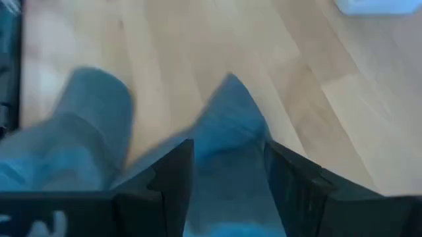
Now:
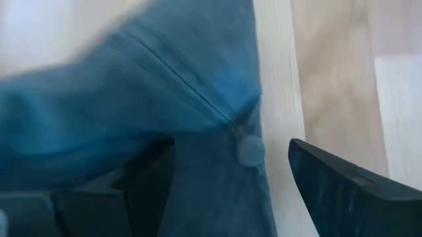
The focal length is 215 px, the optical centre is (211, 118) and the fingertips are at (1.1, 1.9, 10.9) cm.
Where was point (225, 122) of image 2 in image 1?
[254, 141]
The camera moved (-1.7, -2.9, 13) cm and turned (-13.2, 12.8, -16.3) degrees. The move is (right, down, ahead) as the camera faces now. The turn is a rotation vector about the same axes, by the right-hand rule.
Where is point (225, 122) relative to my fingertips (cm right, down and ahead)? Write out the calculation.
Match in image 1: (254, 141)
Lens distortion: small, but there's too little parallax to triangulate reliably
Estimated depth ≈ 12.1 cm
Right of the camera = (x − centre x) × depth / focal length = (225 − 211) × 12.1 / 215 = 0.8 cm
Down from the camera = (y − centre y) × depth / focal length = (122 − 118) × 12.1 / 215 = 0.2 cm
Offset = (right, down, depth) − fingertips = (0.8, 0.2, 12.1) − (1.1, 1.9, 10.9) = (-0.3, -1.7, 1.2) cm
If I closed now, would that point be between the fingertips? no
